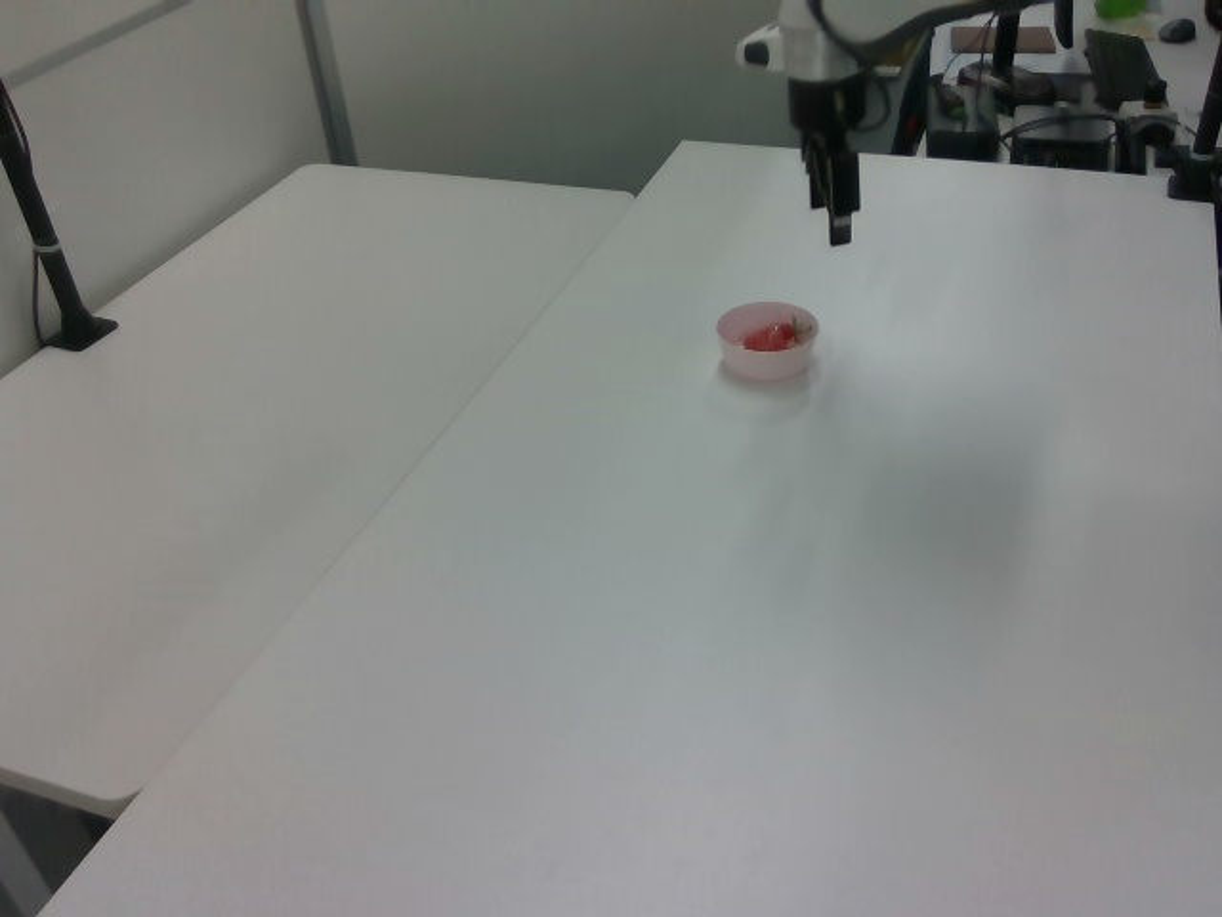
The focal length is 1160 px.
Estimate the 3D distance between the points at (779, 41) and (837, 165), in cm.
12.9
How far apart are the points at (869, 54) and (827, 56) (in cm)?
10.7
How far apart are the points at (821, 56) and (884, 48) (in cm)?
12.4
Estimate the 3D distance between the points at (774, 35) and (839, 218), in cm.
18.8
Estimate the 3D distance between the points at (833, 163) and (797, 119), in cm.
6.4
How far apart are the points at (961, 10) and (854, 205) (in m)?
0.250
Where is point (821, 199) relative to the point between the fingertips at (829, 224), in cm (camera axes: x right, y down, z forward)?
-0.3, -3.3, 3.0
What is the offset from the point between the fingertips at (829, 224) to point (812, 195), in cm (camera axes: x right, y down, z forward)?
-1.4, -3.6, 2.6
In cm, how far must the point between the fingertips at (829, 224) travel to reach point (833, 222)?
5.6
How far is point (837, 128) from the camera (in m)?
1.135
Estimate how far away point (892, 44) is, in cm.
96.7
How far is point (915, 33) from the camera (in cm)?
95.3
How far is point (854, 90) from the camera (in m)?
1.119
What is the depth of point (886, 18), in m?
0.945
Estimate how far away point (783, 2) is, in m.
1.091
